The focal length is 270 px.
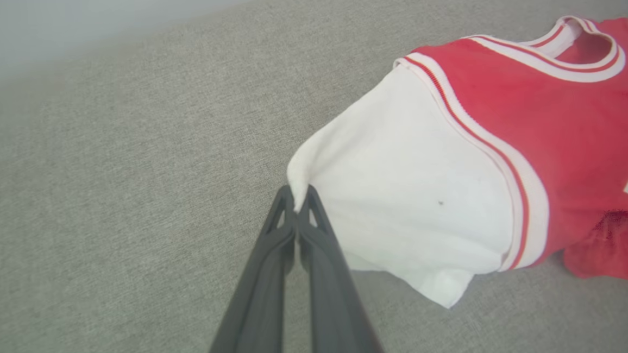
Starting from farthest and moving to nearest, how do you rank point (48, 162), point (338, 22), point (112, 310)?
point (338, 22) > point (48, 162) > point (112, 310)

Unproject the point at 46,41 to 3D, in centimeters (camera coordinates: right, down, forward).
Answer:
(-34.7, -17.6, 31.2)

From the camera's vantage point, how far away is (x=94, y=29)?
1.075 ft

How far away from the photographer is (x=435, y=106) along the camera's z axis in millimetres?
165

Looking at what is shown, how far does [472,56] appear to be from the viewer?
194 millimetres

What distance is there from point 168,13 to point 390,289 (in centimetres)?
42.7

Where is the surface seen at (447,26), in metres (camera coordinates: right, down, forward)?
(0.125, -0.141, 0.245)

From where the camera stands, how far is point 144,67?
22.2 cm

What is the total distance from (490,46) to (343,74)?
11.6 centimetres

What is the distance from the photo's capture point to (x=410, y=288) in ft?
0.53

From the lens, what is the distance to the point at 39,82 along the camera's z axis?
218mm

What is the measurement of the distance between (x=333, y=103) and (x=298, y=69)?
4.5 centimetres

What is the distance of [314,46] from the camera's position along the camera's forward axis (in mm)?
230

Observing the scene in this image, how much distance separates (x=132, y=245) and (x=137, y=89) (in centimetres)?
12.9

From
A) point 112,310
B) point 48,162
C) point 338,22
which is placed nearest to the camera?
point 112,310

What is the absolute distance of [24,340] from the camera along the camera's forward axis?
0.14m

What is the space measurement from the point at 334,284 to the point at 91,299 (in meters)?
0.17

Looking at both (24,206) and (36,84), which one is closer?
(24,206)

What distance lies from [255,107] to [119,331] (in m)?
0.17

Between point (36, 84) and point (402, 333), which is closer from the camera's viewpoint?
point (402, 333)

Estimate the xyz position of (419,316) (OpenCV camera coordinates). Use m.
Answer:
(0.062, 0.083, 0.156)

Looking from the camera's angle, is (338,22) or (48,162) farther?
(338,22)

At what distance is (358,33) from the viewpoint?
0.24 meters
